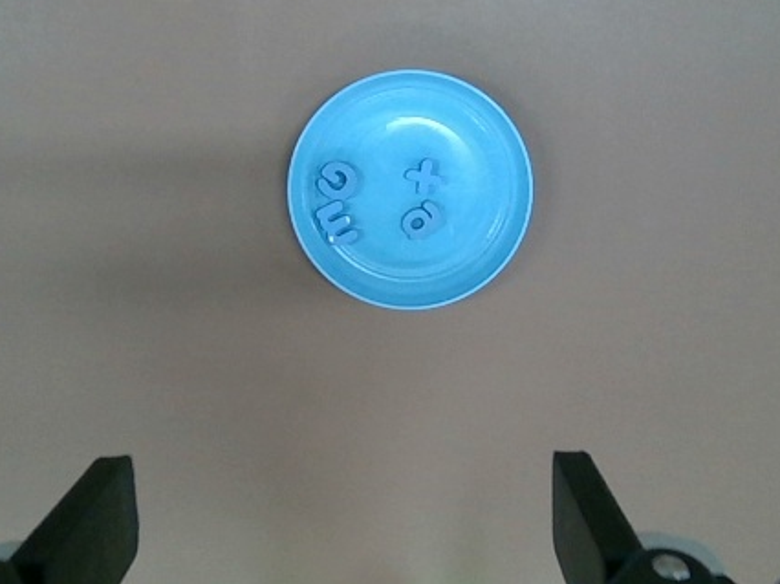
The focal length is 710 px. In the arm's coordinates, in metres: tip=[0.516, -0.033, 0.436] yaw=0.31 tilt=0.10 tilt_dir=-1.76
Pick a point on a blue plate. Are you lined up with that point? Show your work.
Blue plate: at (409, 167)
Where the gripper would land: (396, 174)
Offset right in the image ≈ 0.010 m
Offset up in the image ≈ 0.005 m
Image right, in the arm's axes = (cos(yaw), sin(yaw)) = (cos(0.31), sin(0.31)) = (0.952, 0.305)
Image up, in the arm's axes = (-sin(yaw), cos(yaw)) = (-0.305, 0.952)
Move = offset right × image right + offset up × image up = 0.010 × (0.952, 0.305) + 0.005 × (-0.305, 0.952) = (0.008, 0.008) m
Goal = tip + move = (0.516, -0.033) + (0.008, 0.008) = (0.524, -0.025) m
Length of the move = √(0.008² + 0.008²) = 0.011 m
Lined up (within 0.02 m)? 0.011 < 0.02, so yes
